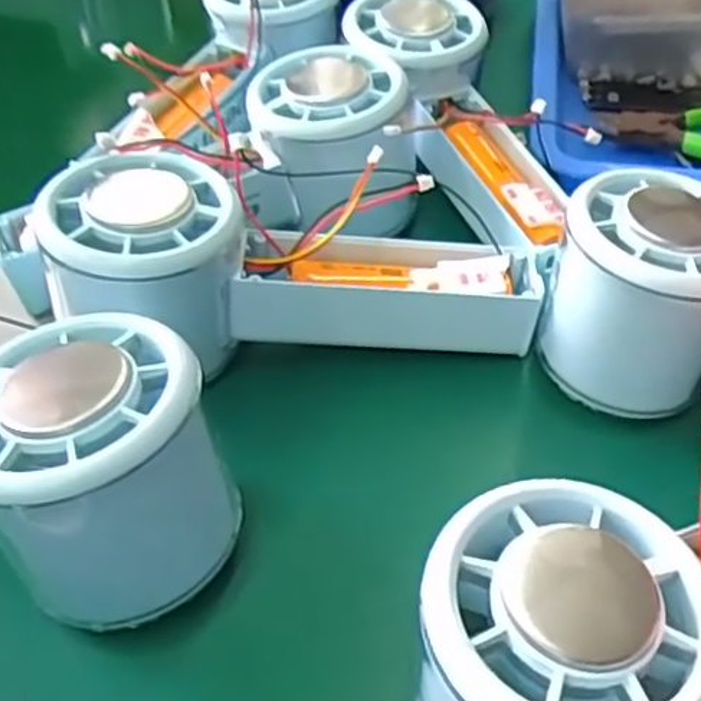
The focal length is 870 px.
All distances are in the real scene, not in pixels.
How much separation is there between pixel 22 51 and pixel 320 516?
662 millimetres

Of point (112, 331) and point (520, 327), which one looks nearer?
point (112, 331)

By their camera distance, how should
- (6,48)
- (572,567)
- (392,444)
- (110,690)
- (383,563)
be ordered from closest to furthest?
(572,567) → (110,690) → (383,563) → (392,444) → (6,48)

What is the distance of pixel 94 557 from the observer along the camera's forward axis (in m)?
0.229

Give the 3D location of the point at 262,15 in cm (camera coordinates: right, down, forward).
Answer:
(-3.6, -13.9, 35.9)

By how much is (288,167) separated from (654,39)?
200mm

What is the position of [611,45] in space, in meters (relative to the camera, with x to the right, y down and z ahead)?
(0.125, -0.147, 0.404)

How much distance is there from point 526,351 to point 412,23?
154 millimetres

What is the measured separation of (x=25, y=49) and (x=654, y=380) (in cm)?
68.7

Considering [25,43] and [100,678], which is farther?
[25,43]

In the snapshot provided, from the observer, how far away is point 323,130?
29.3 cm

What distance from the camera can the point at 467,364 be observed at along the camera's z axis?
0.289m

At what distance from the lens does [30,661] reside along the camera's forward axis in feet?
0.752

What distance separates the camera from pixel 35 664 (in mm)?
229

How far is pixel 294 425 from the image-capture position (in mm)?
274

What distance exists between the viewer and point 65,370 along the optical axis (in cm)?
20.6

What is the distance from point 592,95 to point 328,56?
15.3cm

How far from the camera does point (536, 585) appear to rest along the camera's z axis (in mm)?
165

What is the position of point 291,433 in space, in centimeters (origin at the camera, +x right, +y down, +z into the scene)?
(-1.8, 2.5, 27.2)

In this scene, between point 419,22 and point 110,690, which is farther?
point 419,22

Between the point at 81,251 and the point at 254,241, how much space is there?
0.057m

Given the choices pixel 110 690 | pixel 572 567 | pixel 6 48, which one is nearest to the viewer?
pixel 572 567

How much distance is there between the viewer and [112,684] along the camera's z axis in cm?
22.3
